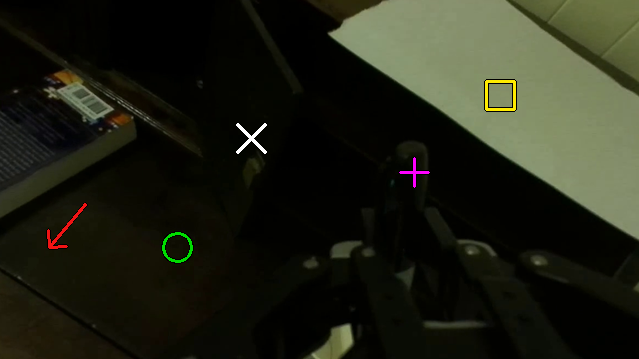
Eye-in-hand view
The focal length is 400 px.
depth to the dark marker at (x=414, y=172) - 13.6 centimetres
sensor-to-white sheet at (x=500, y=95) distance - 34.2 centimetres
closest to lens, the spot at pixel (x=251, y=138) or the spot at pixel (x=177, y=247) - the spot at pixel (x=251, y=138)
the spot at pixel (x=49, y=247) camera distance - 37.2 centimetres
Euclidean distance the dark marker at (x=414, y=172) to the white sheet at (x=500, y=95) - 25.0 centimetres
